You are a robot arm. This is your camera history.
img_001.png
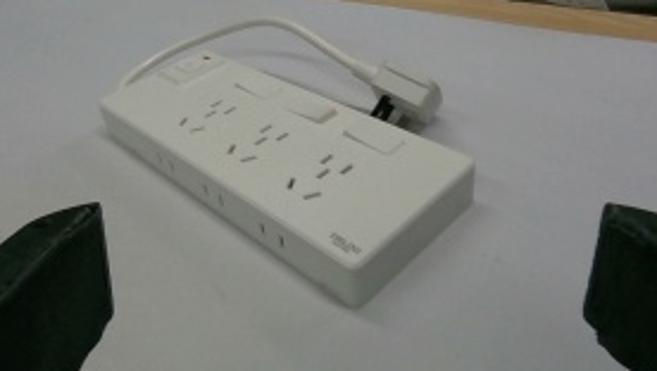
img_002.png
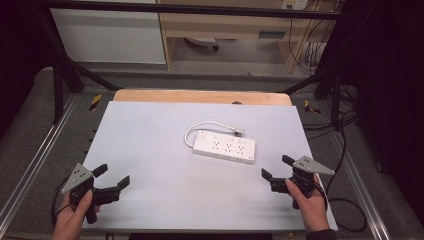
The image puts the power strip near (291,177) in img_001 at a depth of 23.9 centimeters.
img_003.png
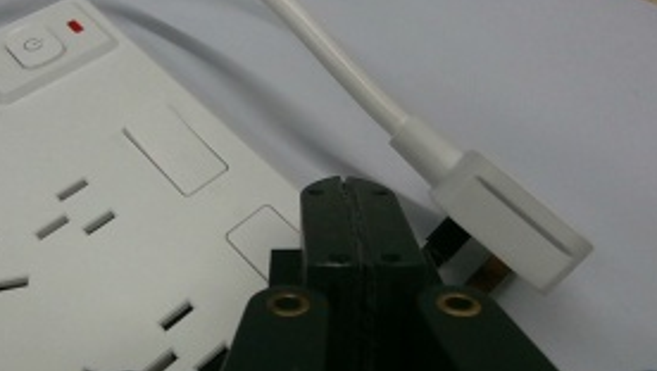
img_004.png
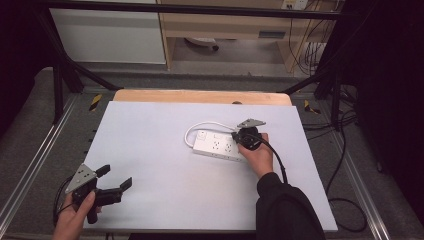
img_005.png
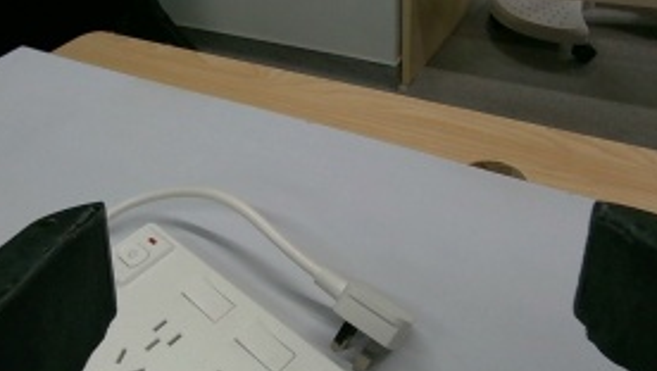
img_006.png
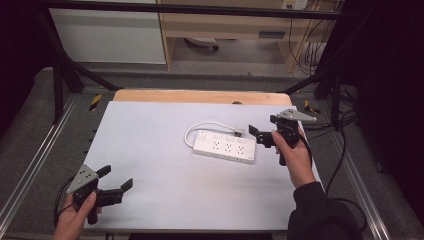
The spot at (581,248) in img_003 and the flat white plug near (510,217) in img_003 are 1.6 centimeters apart.
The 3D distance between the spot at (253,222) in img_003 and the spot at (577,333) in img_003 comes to 9.1 centimeters.
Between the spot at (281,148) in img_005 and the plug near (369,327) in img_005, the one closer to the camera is the plug near (369,327) in img_005.
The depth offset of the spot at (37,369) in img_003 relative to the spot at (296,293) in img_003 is 2.8 centimeters.
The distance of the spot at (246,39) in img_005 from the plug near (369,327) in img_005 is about 167.3 centimeters.
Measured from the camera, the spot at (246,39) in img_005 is 178.5 centimeters away.
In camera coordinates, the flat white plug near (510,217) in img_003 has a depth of 11.9 centimeters.
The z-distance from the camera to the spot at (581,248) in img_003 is 11.7 centimeters.
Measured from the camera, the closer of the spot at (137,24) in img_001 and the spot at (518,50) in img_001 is the spot at (518,50) in img_001.
